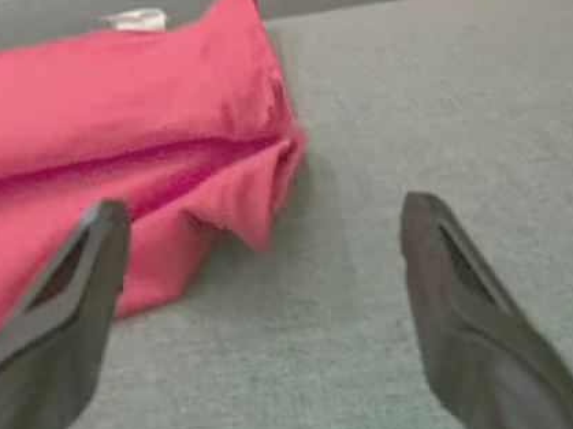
From the lens, the spot at 155,197 is about 20.1 centimeters away.
Weighing the spot at 194,157 against the spot at 367,381 for camera distance, the nearer is the spot at 367,381.
The range from the camera to the spot at 34,190 is 21.1 centimeters.
The z-distance from the camera to the spot at 291,278 is 19.4 centimeters.
The spot at 568,282 has a depth from the camera of 18.9 centimeters.
